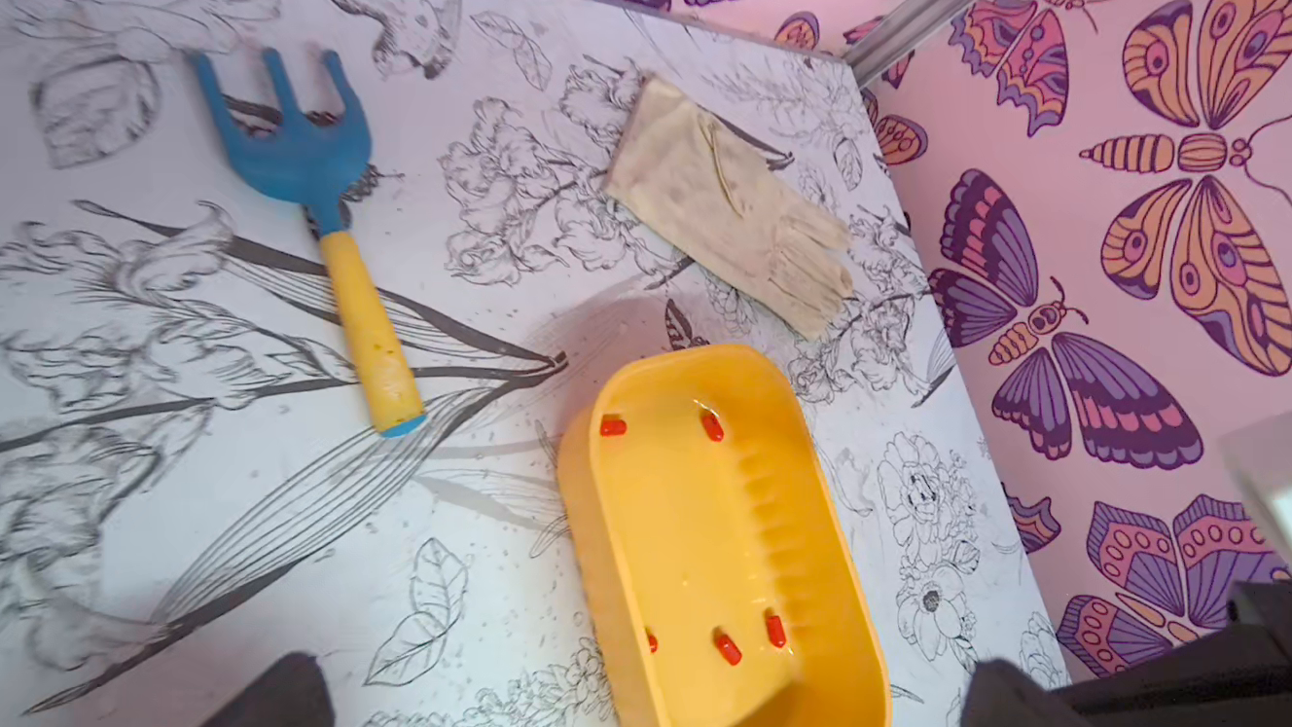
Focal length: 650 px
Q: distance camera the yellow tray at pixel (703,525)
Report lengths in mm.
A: The yellow tray at pixel (703,525) lies at roughly 436 mm from the camera.
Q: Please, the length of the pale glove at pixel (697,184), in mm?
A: The overall length of the pale glove at pixel (697,184) works out to 244 mm.
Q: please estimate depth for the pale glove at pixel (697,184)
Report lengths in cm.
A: Seen from the camera, the pale glove at pixel (697,184) lies at a depth of 53.5 cm.
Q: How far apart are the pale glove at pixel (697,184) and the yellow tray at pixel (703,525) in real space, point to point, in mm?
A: Between the pale glove at pixel (697,184) and the yellow tray at pixel (703,525), the distance is 252 mm.
